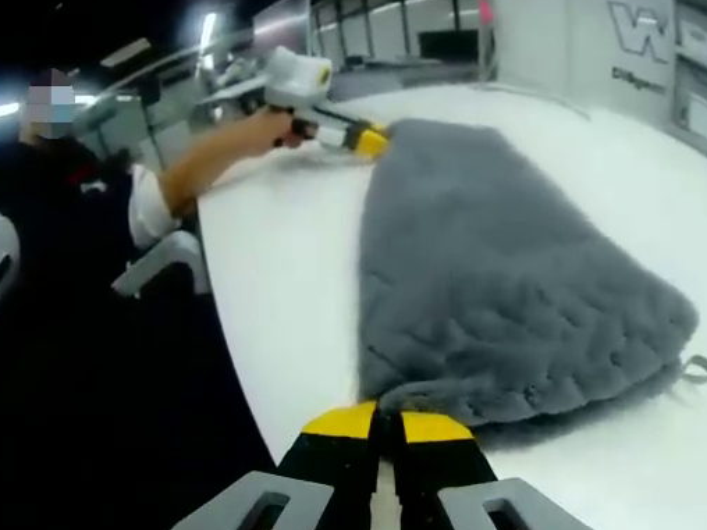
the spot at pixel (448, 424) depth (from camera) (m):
0.1
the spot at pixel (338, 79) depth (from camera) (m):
2.2
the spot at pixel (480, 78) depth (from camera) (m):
2.4
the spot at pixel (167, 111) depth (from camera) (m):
3.6
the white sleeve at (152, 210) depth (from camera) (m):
0.3
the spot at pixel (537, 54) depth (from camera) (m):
1.8
